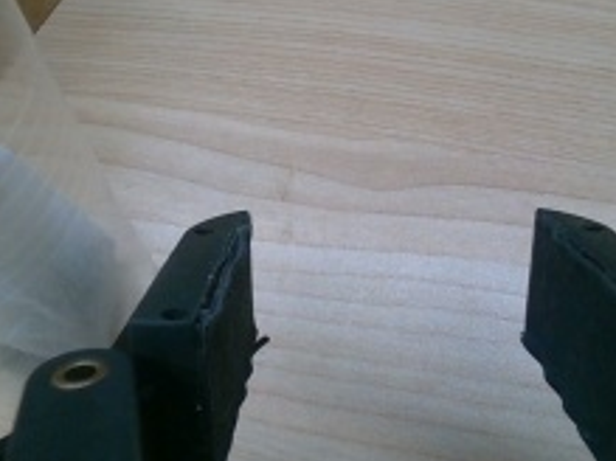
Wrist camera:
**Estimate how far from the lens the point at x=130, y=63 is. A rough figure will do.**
Approximately 0.21 m.

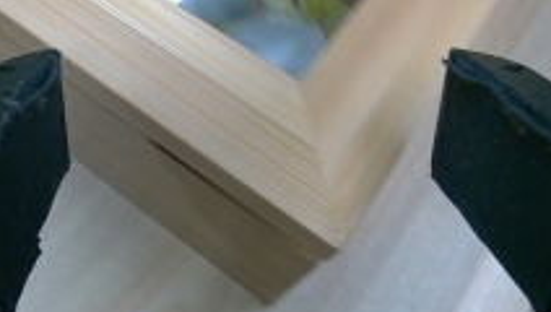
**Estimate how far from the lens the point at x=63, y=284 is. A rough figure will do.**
Approximately 0.17 m.

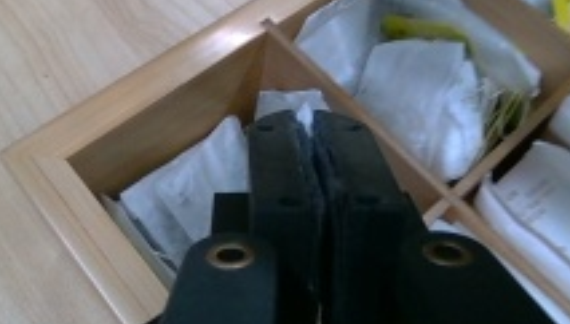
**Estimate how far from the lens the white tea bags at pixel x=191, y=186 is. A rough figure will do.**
Approximately 0.16 m.

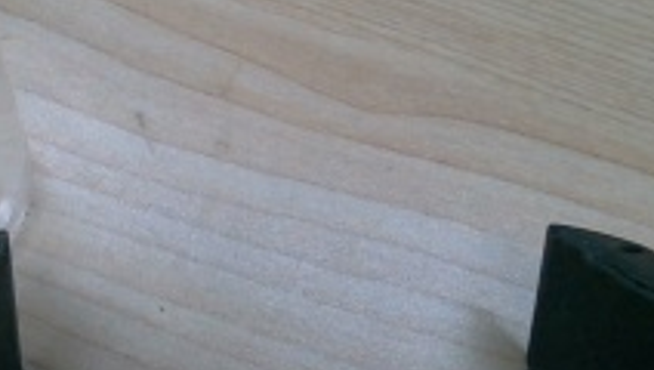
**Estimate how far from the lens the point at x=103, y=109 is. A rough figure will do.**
Approximately 0.12 m.

